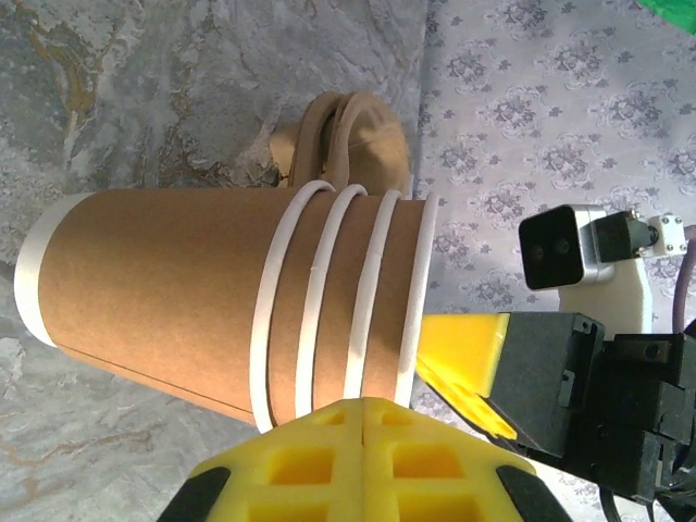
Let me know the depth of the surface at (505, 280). Maybe 562 millimetres.
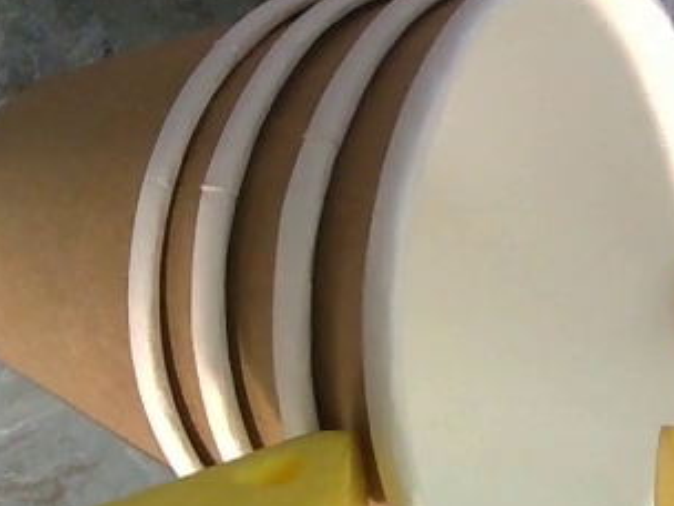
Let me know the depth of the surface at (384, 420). Maybe 87 millimetres.
